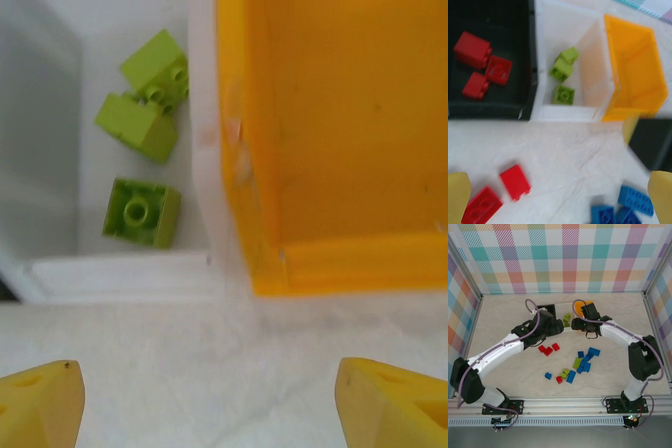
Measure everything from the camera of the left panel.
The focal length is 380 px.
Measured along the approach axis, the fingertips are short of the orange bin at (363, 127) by 12.3 cm.
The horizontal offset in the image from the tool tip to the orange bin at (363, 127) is 7.7 cm right.
